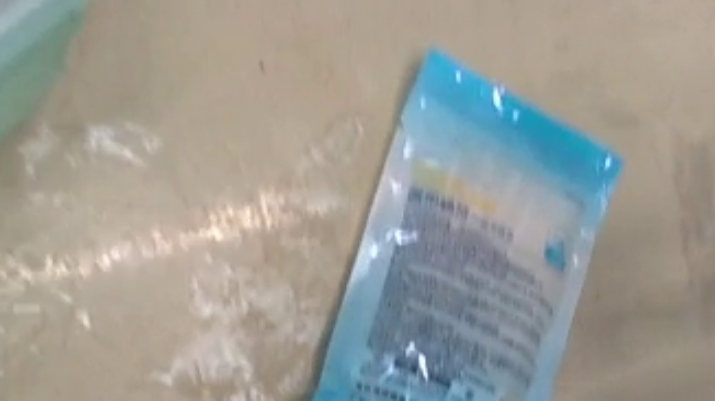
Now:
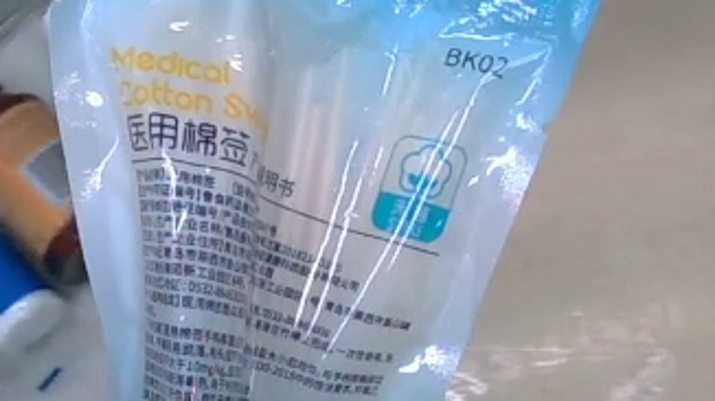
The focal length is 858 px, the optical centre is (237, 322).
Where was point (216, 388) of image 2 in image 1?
moved
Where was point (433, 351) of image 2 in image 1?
moved
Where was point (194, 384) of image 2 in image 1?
moved
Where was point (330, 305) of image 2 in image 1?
moved
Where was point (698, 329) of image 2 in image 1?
[386, 97]
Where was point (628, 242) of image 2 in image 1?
out of view
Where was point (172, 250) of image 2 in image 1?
moved
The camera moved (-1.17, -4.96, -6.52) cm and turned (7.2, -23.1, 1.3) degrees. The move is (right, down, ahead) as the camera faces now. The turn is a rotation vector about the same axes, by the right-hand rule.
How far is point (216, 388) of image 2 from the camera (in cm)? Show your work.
Match in image 1: it moved, so can't triangulate
Depth by eye ~ 13.1 cm
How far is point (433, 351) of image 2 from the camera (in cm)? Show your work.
Match in image 1: it moved, so can't triangulate
Depth by eye ~ 15.2 cm
